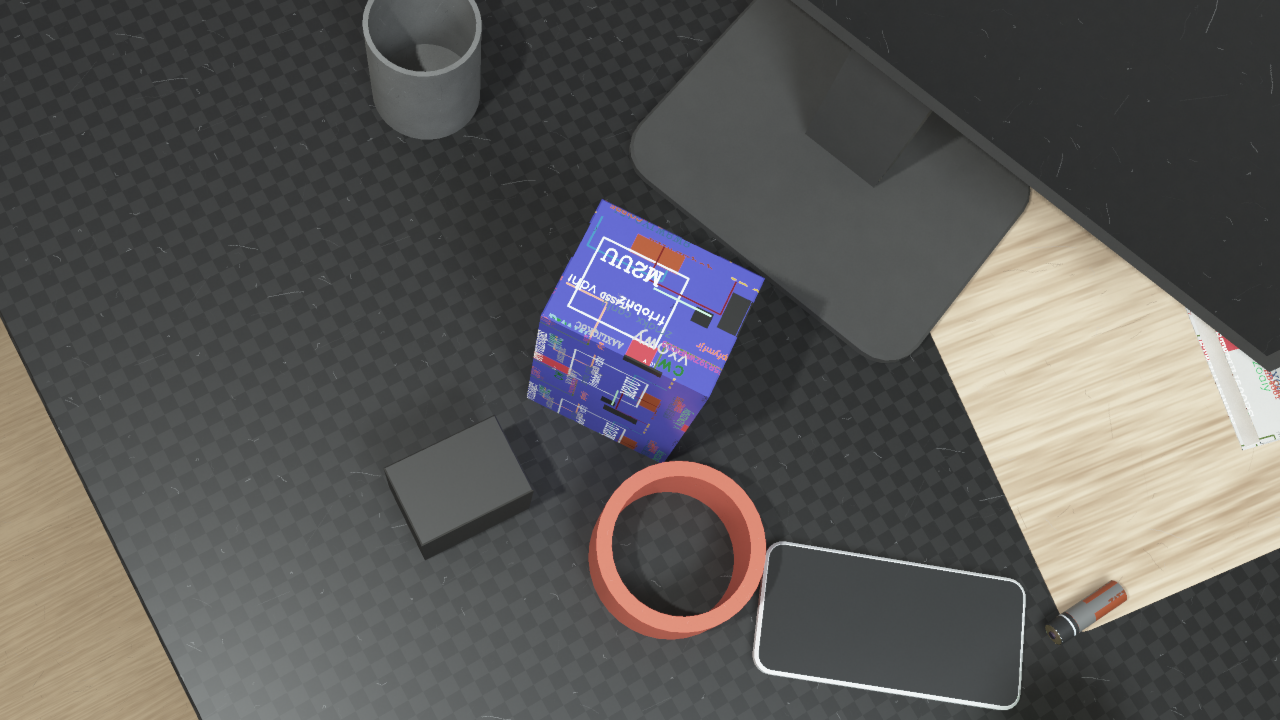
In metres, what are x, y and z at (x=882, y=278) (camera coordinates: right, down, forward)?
(0.149, -0.050, 0.813)

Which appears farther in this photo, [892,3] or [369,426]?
[369,426]

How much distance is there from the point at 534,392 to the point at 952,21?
30.2cm

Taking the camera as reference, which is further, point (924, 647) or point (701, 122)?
point (701, 122)

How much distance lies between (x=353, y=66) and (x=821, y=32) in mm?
298

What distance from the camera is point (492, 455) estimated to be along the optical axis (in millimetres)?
705

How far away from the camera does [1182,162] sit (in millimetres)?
613

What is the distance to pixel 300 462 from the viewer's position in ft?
2.456

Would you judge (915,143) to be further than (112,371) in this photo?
Yes

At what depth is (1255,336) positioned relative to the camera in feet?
2.218

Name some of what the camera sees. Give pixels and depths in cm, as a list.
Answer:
- phone (890, 626): 75.6 cm

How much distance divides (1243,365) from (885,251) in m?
0.231

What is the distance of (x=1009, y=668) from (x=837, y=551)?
0.386 ft

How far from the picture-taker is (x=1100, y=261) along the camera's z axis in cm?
84.6

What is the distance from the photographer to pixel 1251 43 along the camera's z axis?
534mm

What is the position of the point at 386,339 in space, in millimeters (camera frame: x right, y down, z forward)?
(-148, -12, 775)

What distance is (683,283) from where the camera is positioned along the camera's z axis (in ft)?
2.096

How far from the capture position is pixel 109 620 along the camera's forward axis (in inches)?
62.53
